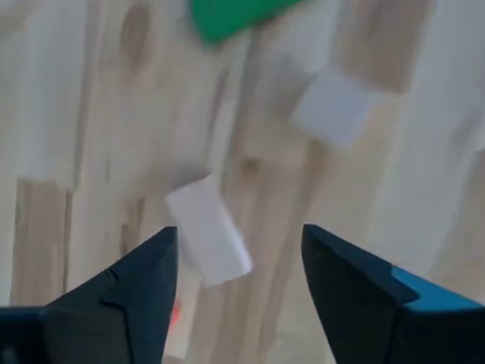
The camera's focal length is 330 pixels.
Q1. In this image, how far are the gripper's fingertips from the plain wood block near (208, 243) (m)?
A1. 0.087 meters.

